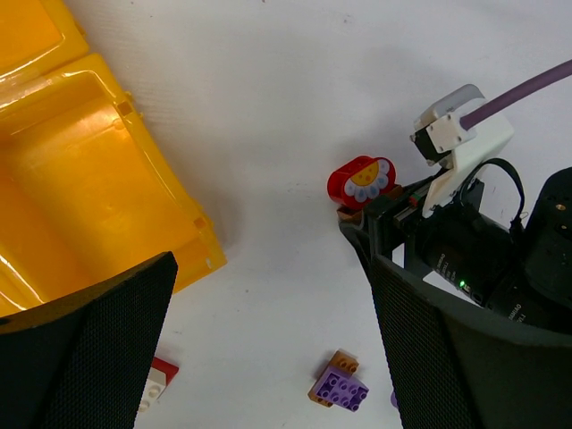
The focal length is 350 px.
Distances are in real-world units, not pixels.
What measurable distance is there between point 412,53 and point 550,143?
24.3 cm

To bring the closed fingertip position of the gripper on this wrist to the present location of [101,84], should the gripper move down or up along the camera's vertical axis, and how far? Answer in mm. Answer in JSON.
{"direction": "up", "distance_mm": 99}

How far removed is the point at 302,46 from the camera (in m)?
0.322

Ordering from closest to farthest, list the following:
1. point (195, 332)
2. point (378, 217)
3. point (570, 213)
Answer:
point (570, 213)
point (378, 217)
point (195, 332)

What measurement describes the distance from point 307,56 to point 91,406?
0.317 meters

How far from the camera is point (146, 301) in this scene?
0.395ft

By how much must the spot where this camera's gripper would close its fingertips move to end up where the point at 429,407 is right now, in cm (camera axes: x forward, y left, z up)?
(-6.0, -4.3, -3.2)

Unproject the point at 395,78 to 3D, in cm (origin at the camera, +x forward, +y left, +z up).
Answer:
(35.9, -11.4, 14.3)

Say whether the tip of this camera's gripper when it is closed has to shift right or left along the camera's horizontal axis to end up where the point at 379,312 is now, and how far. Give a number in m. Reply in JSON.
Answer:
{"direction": "right", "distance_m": 0.042}

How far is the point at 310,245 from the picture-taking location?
36.8cm

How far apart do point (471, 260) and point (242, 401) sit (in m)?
0.285

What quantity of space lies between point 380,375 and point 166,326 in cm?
27.2

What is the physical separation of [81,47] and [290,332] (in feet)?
1.034

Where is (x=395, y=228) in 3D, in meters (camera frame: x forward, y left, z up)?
(0.262, -0.083, -0.009)

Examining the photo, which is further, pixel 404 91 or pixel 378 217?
pixel 404 91

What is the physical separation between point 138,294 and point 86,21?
0.254 metres

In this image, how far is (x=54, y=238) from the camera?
0.921 feet

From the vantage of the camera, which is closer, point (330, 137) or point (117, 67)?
point (117, 67)

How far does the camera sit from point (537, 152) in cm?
44.5

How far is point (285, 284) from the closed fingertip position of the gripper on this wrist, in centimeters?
22.5

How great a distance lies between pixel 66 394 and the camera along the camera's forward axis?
77 mm

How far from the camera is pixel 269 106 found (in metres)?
0.324

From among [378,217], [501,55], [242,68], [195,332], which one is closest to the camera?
[378,217]

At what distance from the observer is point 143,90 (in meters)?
0.288

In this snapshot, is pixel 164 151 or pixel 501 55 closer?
pixel 164 151

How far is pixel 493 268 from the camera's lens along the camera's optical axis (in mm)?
225

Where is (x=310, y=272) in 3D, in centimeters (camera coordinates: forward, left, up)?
(37.4, -2.8, -5.9)
